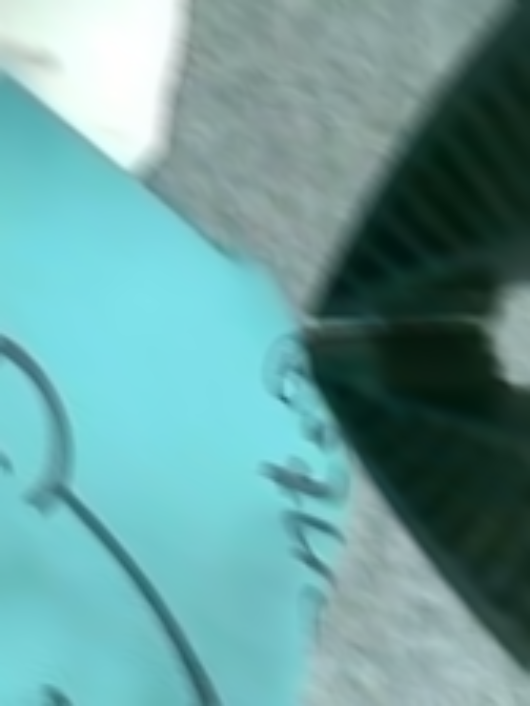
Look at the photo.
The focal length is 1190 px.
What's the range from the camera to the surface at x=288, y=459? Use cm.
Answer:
20.8cm, roughly.
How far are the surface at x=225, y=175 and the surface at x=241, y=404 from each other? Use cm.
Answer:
Roughly 7.1cm in a straight line.
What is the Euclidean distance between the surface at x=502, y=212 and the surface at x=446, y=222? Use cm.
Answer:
roughly 0.8cm
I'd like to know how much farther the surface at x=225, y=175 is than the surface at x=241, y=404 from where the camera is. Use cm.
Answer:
by 5.3cm
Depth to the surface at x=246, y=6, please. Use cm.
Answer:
The surface at x=246, y=6 sits about 24.3cm away.
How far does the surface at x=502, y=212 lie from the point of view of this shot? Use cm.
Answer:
It's 10.4cm away.
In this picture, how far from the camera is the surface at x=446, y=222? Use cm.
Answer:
11.1cm from the camera.
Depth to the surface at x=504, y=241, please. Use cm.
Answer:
It's roughly 10.4cm from the lens.
